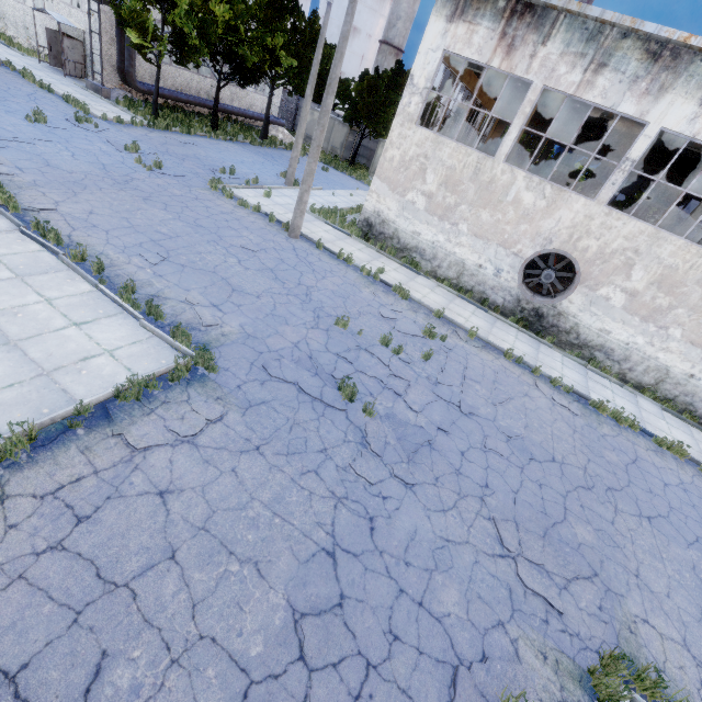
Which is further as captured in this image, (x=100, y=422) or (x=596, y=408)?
(x=596, y=408)

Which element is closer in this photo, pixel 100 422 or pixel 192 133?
pixel 100 422

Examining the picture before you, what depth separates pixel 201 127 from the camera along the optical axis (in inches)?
986

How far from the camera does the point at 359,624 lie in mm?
4617

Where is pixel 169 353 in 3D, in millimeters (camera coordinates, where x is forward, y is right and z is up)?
(7258, -3754, -57)

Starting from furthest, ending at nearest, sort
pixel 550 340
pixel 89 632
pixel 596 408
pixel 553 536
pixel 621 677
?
1. pixel 550 340
2. pixel 596 408
3. pixel 553 536
4. pixel 621 677
5. pixel 89 632

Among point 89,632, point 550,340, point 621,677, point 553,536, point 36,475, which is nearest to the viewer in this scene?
point 89,632

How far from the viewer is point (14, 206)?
366 inches

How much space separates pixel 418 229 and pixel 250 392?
12.6 meters

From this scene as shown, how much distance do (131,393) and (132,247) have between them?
606 cm

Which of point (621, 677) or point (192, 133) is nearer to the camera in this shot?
point (621, 677)

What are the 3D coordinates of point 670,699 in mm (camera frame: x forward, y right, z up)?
(5148, 4690, -5108)

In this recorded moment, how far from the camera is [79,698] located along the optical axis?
11.0 ft

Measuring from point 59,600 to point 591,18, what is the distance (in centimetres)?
1888

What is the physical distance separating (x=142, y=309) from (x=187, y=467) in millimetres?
4371

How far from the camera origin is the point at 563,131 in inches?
961

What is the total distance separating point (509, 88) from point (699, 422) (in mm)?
25300

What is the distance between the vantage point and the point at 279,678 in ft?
13.0

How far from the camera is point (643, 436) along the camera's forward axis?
11.5 m

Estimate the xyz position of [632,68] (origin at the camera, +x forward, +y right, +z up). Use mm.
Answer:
(11406, 9143, 9178)

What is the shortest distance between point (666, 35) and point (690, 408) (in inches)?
506

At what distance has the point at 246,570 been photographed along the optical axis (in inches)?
184

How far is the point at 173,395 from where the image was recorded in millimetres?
6449
